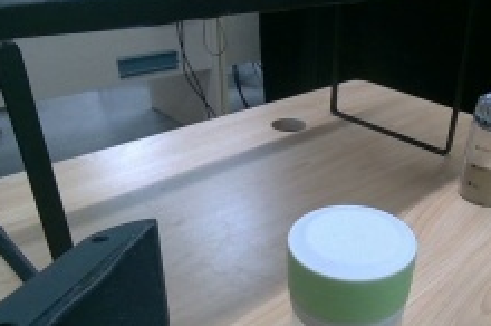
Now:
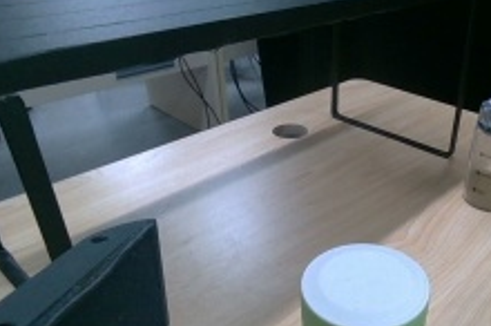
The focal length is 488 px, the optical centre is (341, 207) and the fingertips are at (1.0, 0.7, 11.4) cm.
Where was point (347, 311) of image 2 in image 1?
[333, 262]
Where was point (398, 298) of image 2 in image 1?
[385, 251]
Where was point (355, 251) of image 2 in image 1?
[345, 210]
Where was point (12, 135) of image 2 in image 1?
[8, 83]
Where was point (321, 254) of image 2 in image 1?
[309, 211]
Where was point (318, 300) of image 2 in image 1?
[304, 252]
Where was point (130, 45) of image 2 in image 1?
[130, 5]
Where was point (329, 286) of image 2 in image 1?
[316, 241]
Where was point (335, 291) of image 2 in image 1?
[323, 244]
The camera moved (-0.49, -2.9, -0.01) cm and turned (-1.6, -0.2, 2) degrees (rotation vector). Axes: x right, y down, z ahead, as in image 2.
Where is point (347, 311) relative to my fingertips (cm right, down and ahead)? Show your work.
In image 1: (333, 262)
Lens distortion: small
Corrected for the turn = (333, 262) rotated by (1.6, 0.2, -2) degrees = (336, 248)
Parallax in y = 248 − 311 = -63 px
Pixels from centre = 248 − 207 = 41 px
Depth = (focal length × move down − pixels from centre × move ahead) ÷ parallax = (488 × (-2.9) − 41 × (-0.01)) ÷ (-63) = (-1415.2 − (-0.41)) ÷ (-63) = -1414.79 ÷ (-63) = 22.5 cm
Right of the camera = (x − centre x) × depth ÷ focal length = (347 − 341) × 22.5 ÷ 488 = 0.3 cm
Down from the camera = (y − centre y) × depth ÷ focal length = (311 − 207) × 22.5 ÷ 488 = 4.8 cm
From the fingertips = (right, down, depth) − fingertips = (0.3, 4.8, 22.5) − (1.0, 0.7, 11.4) = (-0.7, 4.1, 11.1) cm
Between the fingers? no
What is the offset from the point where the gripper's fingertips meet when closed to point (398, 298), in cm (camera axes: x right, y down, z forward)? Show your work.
In image 1: (385, 251)
Lens distortion: small
Corrected for the turn = (385, 251) rotated by (1.6, 0.2, -2) degrees = (388, 236)
Parallax in y = 236 − 298 = -62 px
Pixels from centre = 236 − 207 = 29 px
Depth = (focal length × move down − pixels from centre × move ahead) ÷ parallax = (488 × (-2.9) − 29 × (-0.01)) ÷ (-62) = (-1415.2 − (-0.29)) ÷ (-62) = -1414.91 ÷ (-62) = 22.8 cm
Right of the camera = (x − centre x) × depth ÷ focal length = (398 − 341) × 22.8 ÷ 488 = 2.7 cm
Down from the camera = (y − centre y) × depth ÷ focal length = (298 − 207) × 22.8 ÷ 488 = 4.3 cm
From the fingertips = (right, down, depth) − fingertips = (2.7, 4.3, 22.8) − (1.0, 0.7, 11.4) = (1.7, 3.6, 11.4) cm
Between the fingers? no
